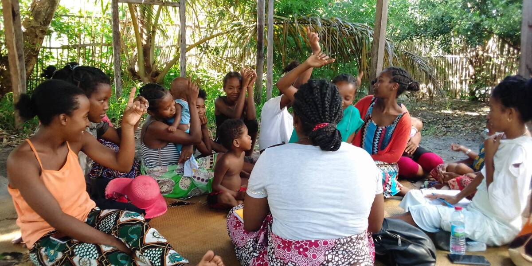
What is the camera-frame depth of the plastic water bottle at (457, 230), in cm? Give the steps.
Edges: (458, 206), (458, 254)
True size across the view ≈ 31.0 cm
Size in pixels = 254 - 206 = 48 px
Focal length ≈ 420 px
Distance = focal length · true size / size in pixels = 420 · 31.0 / 48 = 271.2 cm
